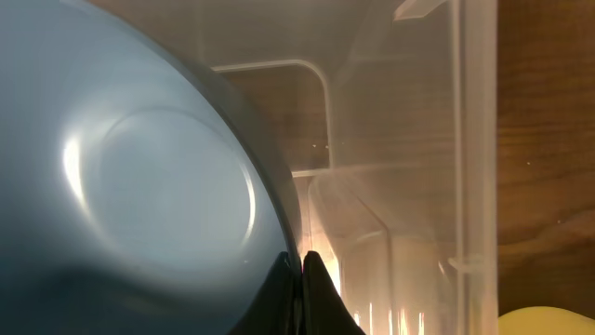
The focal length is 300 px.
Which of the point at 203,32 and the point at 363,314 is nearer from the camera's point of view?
the point at 203,32

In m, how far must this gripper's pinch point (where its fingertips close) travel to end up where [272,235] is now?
0.054

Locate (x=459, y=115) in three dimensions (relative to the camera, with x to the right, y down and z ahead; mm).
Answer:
(104, -32, 189)

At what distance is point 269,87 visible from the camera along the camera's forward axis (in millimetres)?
187

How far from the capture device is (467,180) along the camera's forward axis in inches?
7.61

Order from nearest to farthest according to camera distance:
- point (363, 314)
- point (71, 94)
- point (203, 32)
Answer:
point (71, 94)
point (203, 32)
point (363, 314)

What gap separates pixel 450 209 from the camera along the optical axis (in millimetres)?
196

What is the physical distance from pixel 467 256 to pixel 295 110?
149mm

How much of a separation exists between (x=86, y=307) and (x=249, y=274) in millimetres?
79

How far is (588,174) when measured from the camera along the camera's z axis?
7.55 inches

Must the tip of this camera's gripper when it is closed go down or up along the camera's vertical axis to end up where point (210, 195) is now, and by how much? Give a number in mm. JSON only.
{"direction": "up", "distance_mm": 20}

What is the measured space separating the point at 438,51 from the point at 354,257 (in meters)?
0.141

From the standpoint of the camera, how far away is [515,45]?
18.4 cm

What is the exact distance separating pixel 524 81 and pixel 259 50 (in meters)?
0.166

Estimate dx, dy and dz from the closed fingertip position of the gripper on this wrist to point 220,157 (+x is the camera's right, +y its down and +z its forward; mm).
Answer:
(-36, -39, 51)

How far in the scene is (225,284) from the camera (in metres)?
0.148

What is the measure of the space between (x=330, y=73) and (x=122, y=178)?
0.426 ft

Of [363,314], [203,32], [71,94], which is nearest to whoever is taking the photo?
[71,94]

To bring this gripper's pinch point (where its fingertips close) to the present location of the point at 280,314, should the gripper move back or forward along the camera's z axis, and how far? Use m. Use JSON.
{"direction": "back", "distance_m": 0.034}

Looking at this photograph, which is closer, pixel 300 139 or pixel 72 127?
pixel 72 127

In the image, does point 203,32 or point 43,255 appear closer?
point 43,255

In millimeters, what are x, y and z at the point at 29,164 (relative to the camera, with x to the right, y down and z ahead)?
(-122, -1, 137)

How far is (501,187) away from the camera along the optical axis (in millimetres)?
193

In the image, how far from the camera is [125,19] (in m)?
0.184

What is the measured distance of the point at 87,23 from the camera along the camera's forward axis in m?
0.121

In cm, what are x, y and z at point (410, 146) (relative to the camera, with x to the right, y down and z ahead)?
(7.3, -1.3, 19.1)

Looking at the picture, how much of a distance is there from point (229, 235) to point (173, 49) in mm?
120
